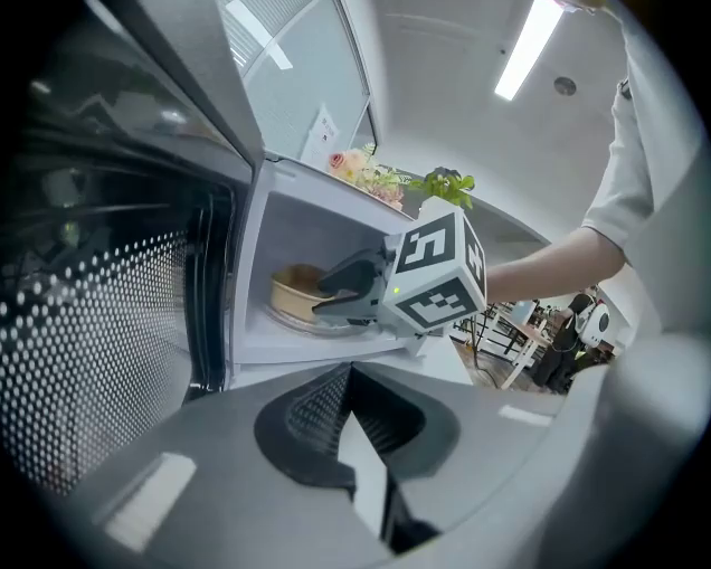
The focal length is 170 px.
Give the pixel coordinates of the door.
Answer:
(111, 278)

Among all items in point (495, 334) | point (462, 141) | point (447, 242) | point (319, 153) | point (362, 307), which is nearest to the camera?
point (447, 242)

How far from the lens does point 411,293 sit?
122 millimetres

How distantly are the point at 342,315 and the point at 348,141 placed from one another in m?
1.67

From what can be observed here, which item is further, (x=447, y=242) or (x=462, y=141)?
(x=462, y=141)

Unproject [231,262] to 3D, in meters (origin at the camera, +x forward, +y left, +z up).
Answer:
(0.105, 0.090, 0.016)

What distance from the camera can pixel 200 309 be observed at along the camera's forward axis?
84 mm

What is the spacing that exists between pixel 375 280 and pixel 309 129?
44.22 inches

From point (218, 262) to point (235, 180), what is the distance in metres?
0.05

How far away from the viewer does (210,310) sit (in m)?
0.09

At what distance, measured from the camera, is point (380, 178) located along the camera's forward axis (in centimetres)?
28.9

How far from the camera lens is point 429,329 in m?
0.15

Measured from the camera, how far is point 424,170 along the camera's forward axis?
2.07m

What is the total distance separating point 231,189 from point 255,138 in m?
0.03

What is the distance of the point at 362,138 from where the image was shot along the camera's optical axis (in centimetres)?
159.7

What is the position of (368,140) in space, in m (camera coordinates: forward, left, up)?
(1.754, -0.173, 1.846)

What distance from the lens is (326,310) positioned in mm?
213

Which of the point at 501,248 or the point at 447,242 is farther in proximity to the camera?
the point at 501,248
